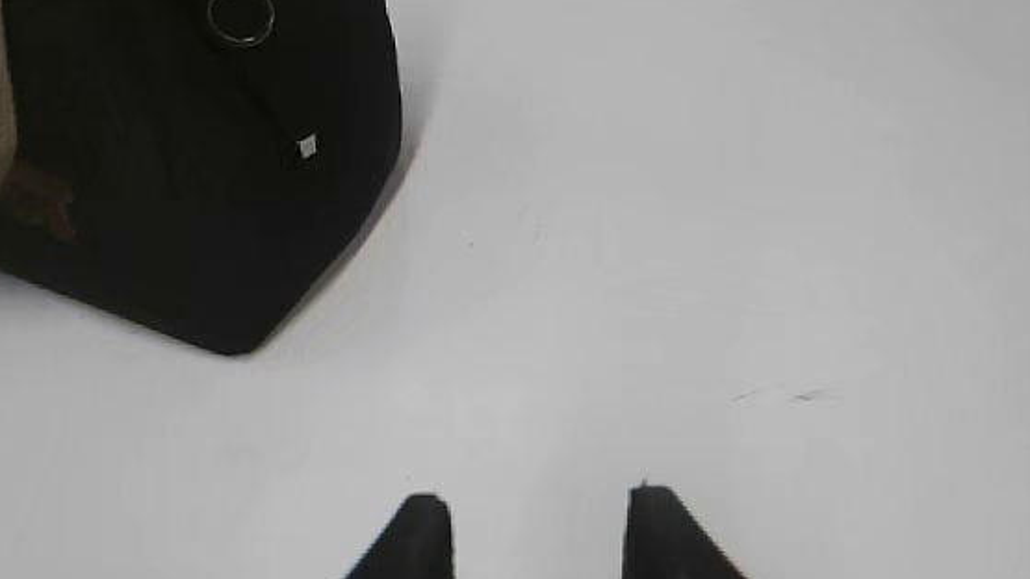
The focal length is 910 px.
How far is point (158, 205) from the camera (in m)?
0.35
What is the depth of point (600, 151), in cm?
49.3
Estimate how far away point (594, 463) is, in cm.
38.5
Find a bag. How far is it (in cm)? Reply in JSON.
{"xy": [193, 151], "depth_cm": 33.7}
